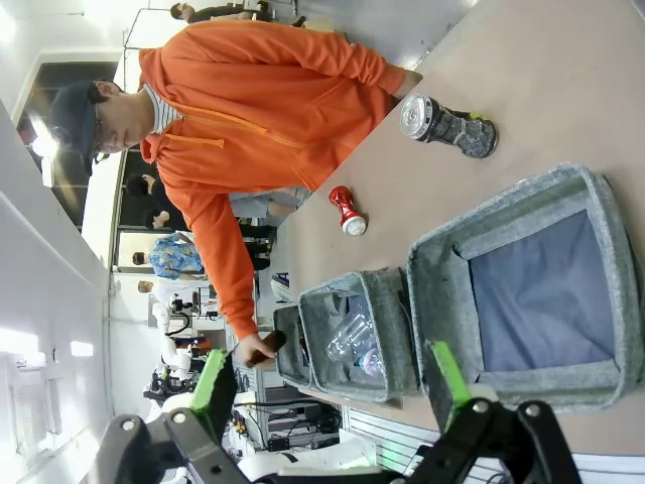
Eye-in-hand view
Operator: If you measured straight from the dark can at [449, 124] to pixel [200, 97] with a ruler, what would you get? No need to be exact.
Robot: 22 inches
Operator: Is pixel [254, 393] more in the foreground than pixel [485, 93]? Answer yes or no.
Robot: no
